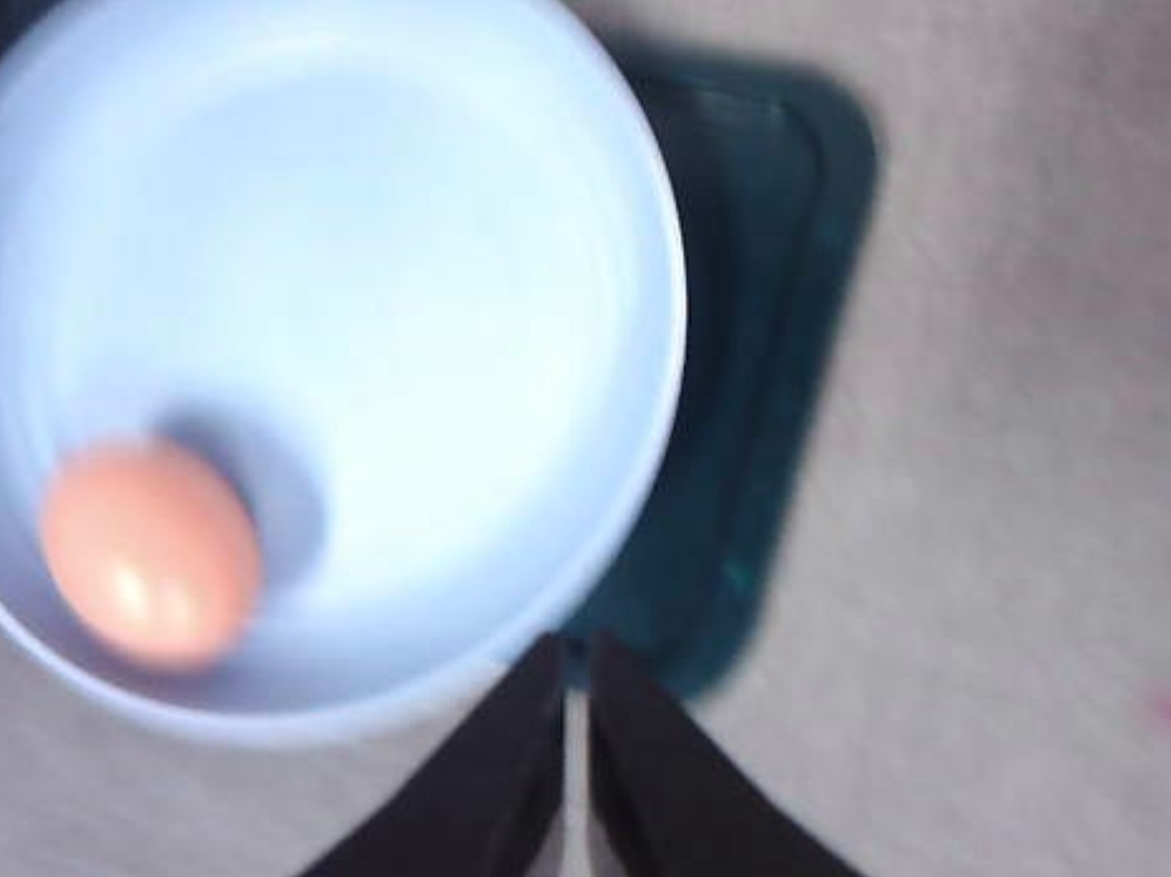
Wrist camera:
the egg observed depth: 254 mm
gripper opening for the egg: 44 mm
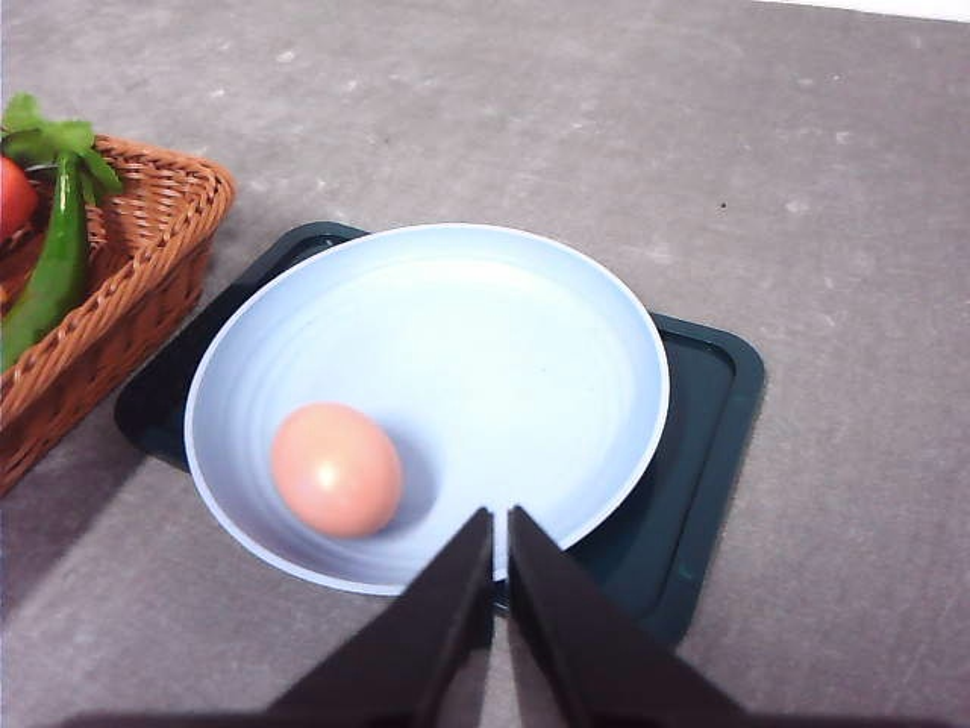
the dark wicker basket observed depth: 290 mm
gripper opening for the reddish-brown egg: 55 mm
